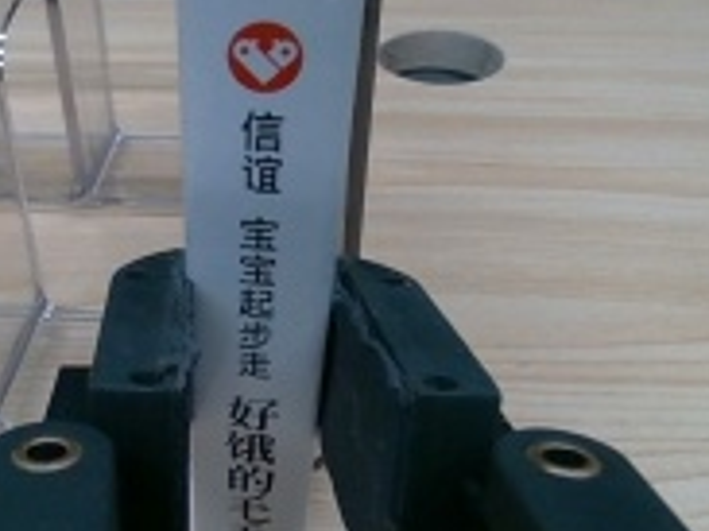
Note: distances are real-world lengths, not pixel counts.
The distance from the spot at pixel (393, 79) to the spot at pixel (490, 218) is ten centimetres.
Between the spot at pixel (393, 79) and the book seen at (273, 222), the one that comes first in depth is the book seen at (273, 222).
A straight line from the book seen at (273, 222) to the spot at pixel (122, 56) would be twenty-nine centimetres long.
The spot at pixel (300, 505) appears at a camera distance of eleven centimetres.
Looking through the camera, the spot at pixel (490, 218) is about twenty-seven centimetres away.
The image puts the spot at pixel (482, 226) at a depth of twenty-seven centimetres.
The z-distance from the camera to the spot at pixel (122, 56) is thirty-five centimetres.
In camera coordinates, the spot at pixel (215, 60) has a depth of eight centimetres.
